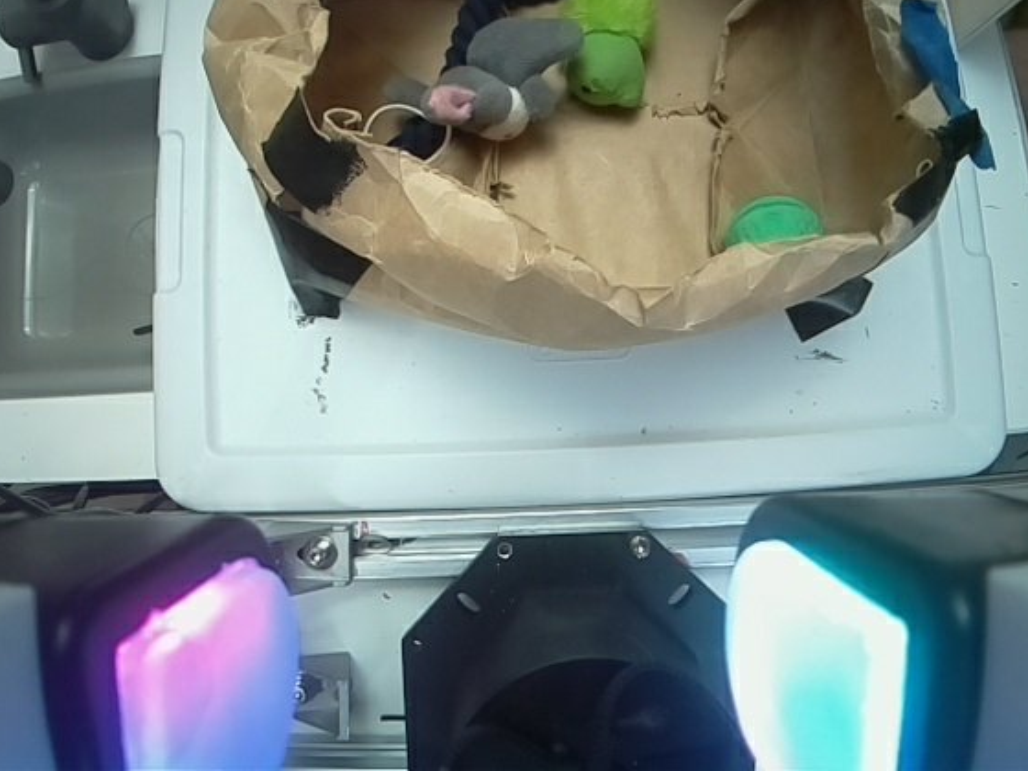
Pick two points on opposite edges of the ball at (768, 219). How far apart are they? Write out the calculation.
Real size ≈ 3.7 cm
Endpoints: (730, 224), (816, 214)
Size in pixels = √((816 − 730)² + (224 − 214)²) = 87 px
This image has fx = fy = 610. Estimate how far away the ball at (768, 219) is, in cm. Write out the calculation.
Depth = focal length × real size / size in pixels = 610 × 3.7 / 87 = 25.9 cm
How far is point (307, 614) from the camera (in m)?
0.293
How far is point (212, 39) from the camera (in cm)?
21.0
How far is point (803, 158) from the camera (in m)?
0.288
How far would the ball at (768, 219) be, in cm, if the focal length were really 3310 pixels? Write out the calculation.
Depth = focal length × real size / size in pixels = 3310 × 3.7 / 87 = 140.8 cm
